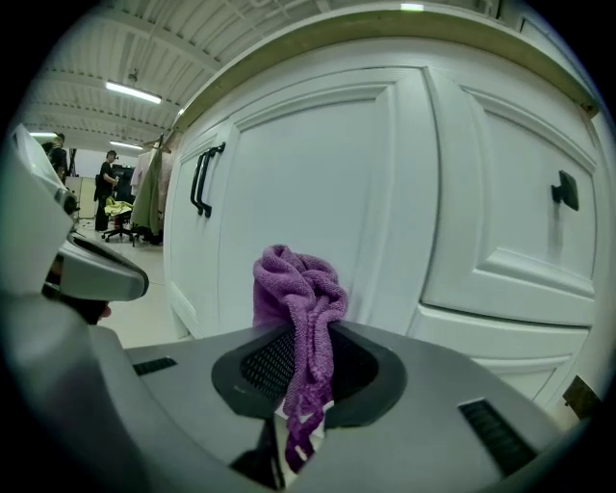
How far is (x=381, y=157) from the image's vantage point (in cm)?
9.1

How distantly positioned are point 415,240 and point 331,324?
0.262ft

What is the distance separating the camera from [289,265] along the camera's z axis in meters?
0.109

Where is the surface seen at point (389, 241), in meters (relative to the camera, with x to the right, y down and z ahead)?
(0.053, -0.005, 0.092)

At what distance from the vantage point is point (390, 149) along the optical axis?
0.087m

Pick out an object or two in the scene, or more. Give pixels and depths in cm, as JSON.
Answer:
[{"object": "cloth", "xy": [298, 284], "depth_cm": 10.1}]

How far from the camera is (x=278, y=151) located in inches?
5.31

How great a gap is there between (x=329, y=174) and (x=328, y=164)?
10 millimetres

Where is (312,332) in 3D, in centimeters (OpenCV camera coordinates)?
(0.1, 5.7, 9.0)

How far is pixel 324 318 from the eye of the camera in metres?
0.095

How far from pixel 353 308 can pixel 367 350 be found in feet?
0.142

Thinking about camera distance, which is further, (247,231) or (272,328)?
(247,231)

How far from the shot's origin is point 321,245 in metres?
0.116

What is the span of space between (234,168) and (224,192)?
36mm

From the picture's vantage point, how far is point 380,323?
0.309 feet

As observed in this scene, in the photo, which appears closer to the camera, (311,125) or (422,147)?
(422,147)

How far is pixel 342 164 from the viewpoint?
106 millimetres

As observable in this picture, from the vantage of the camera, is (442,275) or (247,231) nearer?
(442,275)
